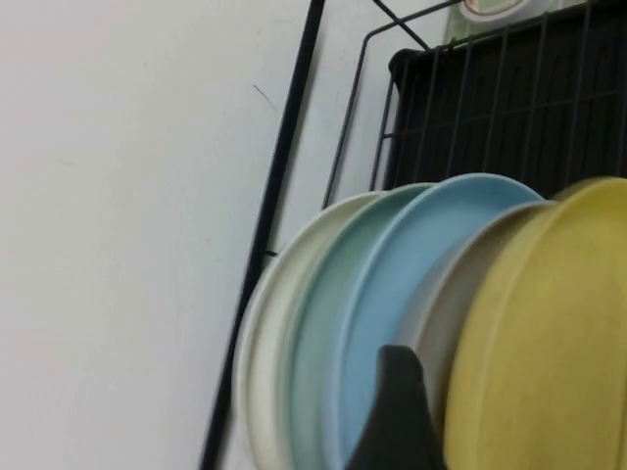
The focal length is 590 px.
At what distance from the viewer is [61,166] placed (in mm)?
338

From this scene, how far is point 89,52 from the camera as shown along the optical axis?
13.87 inches

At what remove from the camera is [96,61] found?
355 millimetres

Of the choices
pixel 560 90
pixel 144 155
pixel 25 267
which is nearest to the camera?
pixel 25 267

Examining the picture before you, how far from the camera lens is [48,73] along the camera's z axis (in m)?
0.337

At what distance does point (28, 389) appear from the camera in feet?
1.045

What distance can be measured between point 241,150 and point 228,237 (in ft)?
0.213

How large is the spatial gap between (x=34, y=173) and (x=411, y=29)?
0.371m

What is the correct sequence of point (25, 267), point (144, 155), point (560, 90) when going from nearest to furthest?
1. point (25, 267)
2. point (144, 155)
3. point (560, 90)

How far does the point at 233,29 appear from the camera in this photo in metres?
0.430

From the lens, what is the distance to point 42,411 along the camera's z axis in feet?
1.059

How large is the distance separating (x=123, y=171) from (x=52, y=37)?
0.084 metres

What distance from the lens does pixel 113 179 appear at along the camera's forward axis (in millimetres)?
358

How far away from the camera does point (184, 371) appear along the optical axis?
0.389 meters

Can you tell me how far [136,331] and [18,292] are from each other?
0.074 m

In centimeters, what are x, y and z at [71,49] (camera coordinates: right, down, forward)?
(-13.9, -11.3, 34.6)

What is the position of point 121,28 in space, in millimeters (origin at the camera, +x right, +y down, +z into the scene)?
(-116, -133, 368)

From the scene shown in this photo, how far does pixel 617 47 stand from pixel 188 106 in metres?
0.295

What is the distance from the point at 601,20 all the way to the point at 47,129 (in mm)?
375

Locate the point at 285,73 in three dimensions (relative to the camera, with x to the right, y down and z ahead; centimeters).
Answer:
(-1.9, -13.2, 46.3)

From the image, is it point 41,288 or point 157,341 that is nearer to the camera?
point 41,288

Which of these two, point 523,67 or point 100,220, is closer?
point 100,220
